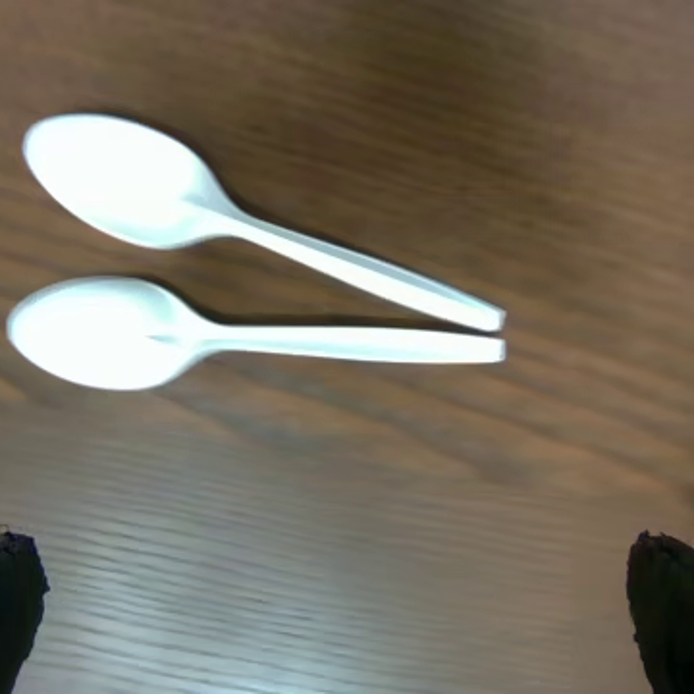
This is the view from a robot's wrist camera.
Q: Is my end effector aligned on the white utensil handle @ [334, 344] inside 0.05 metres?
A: yes
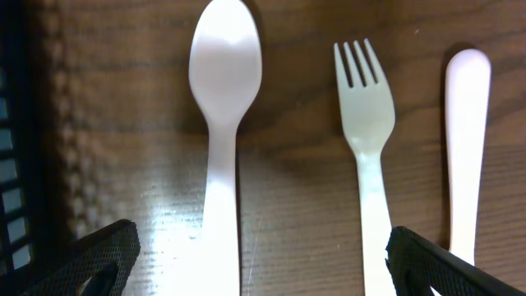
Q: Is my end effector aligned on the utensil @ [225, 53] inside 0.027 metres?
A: no
